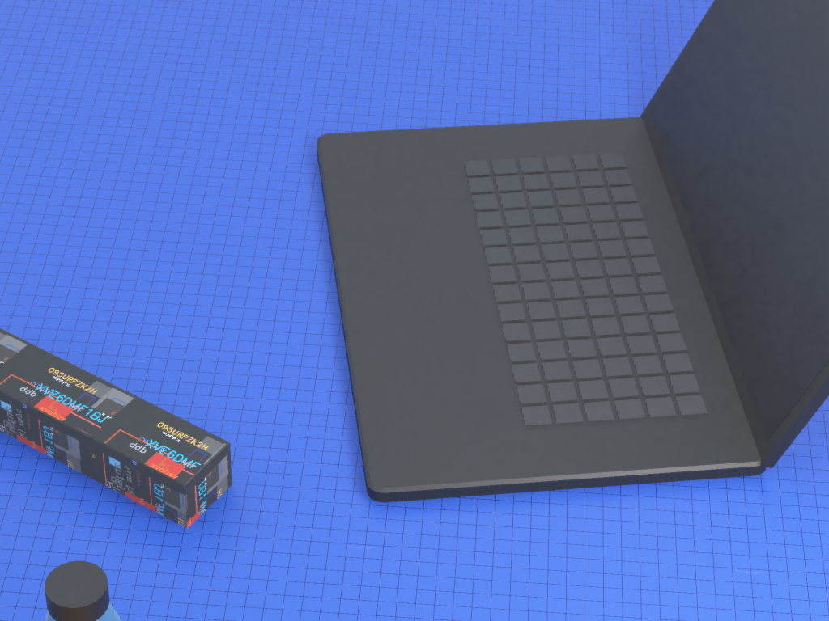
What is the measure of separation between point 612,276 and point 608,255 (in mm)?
20

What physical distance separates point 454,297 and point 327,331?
8.4 cm

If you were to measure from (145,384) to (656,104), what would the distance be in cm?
43.0

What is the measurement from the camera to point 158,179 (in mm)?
1449

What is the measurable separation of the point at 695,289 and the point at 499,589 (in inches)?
11.15

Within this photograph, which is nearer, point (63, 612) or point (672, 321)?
point (63, 612)

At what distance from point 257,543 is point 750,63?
1.516ft

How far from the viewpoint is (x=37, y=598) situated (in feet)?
3.81

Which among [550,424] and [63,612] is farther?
[550,424]

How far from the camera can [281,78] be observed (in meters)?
1.54

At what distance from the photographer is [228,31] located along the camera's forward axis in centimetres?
159.0

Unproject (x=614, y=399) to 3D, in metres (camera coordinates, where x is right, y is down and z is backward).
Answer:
(0.121, 0.054, -1.275)

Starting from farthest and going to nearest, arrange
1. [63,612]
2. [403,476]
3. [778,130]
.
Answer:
[778,130], [403,476], [63,612]

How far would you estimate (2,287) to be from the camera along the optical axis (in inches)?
53.48

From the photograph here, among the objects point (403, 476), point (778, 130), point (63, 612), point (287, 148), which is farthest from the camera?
point (287, 148)

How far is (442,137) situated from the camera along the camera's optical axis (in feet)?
4.83

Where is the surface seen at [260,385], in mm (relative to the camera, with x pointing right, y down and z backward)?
(-95, 46, -1295)

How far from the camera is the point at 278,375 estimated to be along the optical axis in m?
1.30

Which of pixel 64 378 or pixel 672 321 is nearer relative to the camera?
pixel 64 378

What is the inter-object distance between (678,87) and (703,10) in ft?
0.63

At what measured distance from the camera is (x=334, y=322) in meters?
1.34

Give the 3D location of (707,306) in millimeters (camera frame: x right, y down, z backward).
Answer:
(187, -2, -1343)

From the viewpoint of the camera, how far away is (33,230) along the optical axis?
1.40 metres
